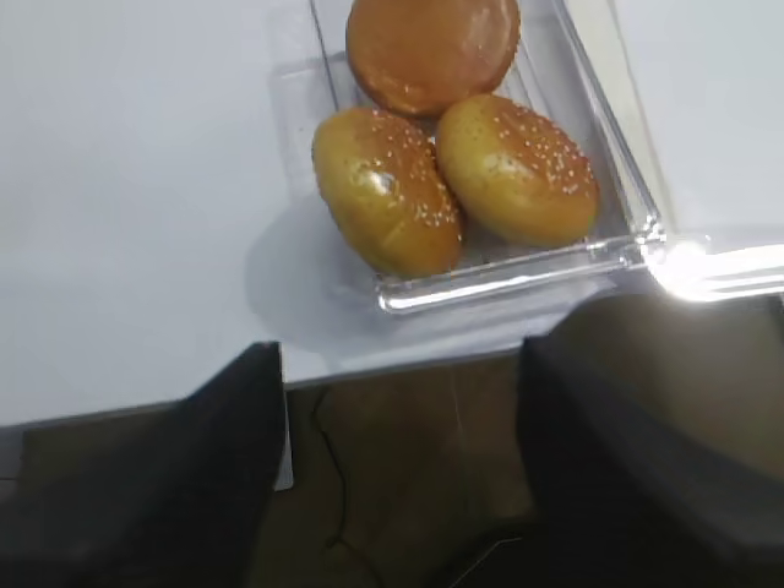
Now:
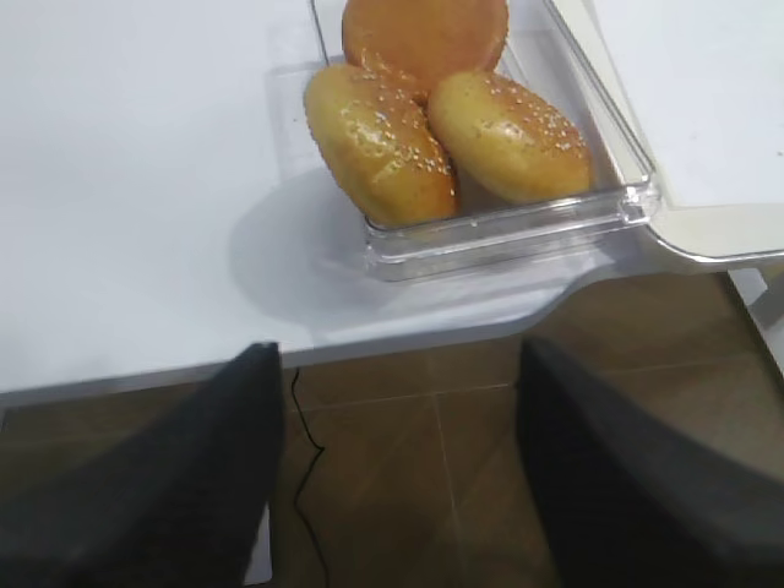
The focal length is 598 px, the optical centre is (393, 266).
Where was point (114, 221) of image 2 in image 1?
[132, 245]
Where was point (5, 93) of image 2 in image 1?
[8, 100]
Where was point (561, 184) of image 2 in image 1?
[567, 227]
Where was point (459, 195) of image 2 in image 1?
[466, 237]
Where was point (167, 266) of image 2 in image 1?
[187, 294]
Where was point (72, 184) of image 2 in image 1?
[87, 205]
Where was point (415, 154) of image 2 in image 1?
[423, 212]
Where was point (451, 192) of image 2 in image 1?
[458, 238]
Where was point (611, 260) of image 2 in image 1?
[615, 284]
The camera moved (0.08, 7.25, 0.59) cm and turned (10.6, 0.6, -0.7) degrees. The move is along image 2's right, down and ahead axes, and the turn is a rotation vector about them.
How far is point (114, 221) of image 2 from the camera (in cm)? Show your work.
Same point in image 1: (132, 245)
Lens distortion: small
Corrected for the turn = (132, 245) rotated by (-10.6, -0.6, 0.7) degrees = (121, 353)
Disparity in y = 353 - 221 = 132 px
Pixels from centre = 353 - 266 = 87 px
Depth = (focal length * move down - pixels from centre * move ahead) / disparity = (598 * 7.25 - 87 * 0.59) / 132 = (4335.5 - 51.33) / 132 = 4284.17 / 132 = 32.5 cm
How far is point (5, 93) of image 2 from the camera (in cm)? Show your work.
Same point in image 1: (8, 100)
Lens distortion: small
Corrected for the turn = (8, 100) rotated by (-10.6, -0.6, 0.7) degrees = (14, 209)
Disparity in y = 209 - 93 = 116 px
Pixels from centre = 209 - 266 = -57 px
Depth = (focal length * move down - pixels from centre * move ahead) / disparity = (598 * 7.25 - (-57) * 0.59) / 116 = (4335.5 - (-33.63)) / 116 = 4369.13 / 116 = 37.7 cm
